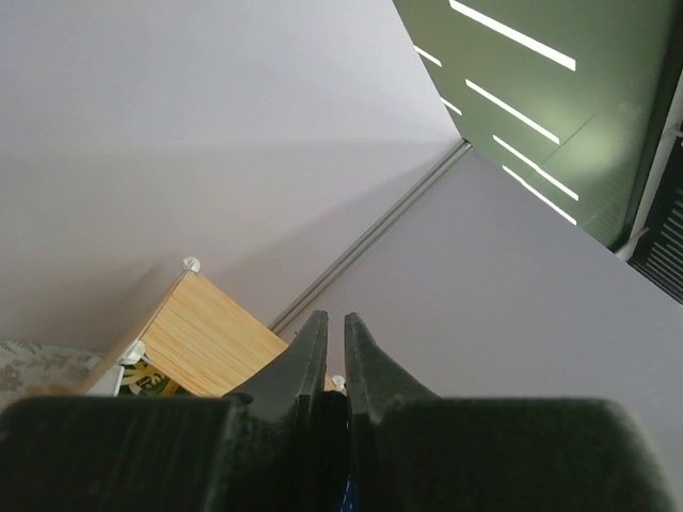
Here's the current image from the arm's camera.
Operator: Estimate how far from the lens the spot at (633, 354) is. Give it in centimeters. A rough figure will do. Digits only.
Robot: 79
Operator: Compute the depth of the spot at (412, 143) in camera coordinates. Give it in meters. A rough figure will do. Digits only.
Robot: 0.99
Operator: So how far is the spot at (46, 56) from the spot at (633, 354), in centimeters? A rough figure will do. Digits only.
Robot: 106
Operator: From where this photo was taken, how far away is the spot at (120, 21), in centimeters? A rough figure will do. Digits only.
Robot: 52
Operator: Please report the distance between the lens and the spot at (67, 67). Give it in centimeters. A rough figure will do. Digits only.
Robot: 53
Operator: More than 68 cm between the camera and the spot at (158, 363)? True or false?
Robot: False
